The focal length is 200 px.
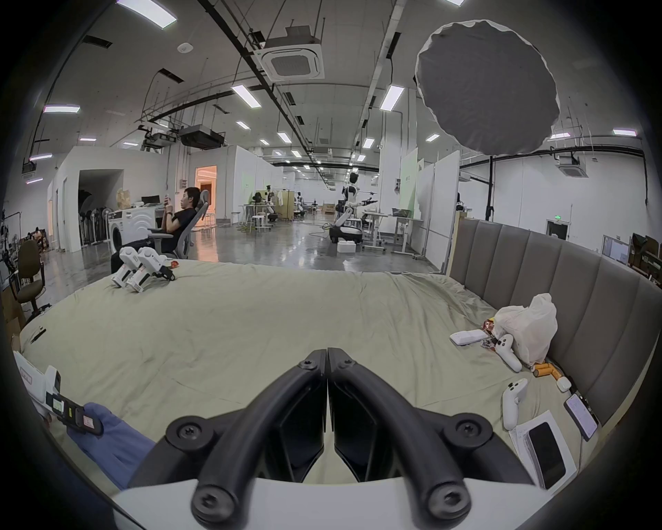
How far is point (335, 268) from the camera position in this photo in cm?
262.7

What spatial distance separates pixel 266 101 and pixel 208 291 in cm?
651.6

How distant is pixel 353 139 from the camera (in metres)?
6.542

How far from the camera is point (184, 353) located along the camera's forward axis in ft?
1.138

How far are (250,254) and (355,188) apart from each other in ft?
7.890

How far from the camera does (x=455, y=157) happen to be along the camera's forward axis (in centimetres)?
199.4

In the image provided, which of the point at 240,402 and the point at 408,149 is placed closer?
the point at 240,402

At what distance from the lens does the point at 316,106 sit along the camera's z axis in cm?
521.1

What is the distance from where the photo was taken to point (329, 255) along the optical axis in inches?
128.52

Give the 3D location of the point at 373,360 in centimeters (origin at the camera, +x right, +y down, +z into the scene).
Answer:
(9.8, 21.9, 41.1)

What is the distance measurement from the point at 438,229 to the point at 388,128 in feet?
14.015

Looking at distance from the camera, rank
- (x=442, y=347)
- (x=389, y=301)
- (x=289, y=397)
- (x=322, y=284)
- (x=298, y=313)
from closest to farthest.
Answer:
(x=289, y=397) < (x=442, y=347) < (x=298, y=313) < (x=389, y=301) < (x=322, y=284)

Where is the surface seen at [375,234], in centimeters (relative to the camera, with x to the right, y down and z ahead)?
(89.3, -63.3, 388.4)

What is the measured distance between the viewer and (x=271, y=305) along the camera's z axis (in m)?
0.625

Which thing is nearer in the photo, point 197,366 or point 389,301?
point 197,366

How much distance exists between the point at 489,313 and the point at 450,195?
7.467 feet

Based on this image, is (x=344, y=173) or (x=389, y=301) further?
(x=344, y=173)

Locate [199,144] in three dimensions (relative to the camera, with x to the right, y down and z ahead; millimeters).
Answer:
(-4577, -4204, 4955)

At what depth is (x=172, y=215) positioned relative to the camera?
55.46 inches

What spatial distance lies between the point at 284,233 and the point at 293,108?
4626 millimetres

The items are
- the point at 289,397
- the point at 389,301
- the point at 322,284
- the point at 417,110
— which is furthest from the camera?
the point at 417,110

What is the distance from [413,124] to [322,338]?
672.5 centimetres

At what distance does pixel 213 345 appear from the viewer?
0.397 m
